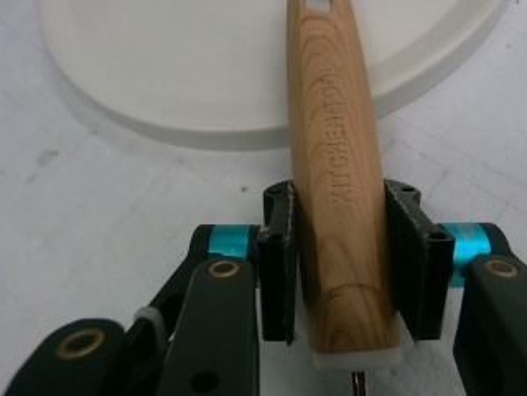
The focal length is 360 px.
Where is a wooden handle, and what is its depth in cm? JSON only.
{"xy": [338, 180], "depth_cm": 8.2}
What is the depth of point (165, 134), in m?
0.123
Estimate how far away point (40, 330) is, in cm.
11.2
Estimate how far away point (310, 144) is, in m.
0.088
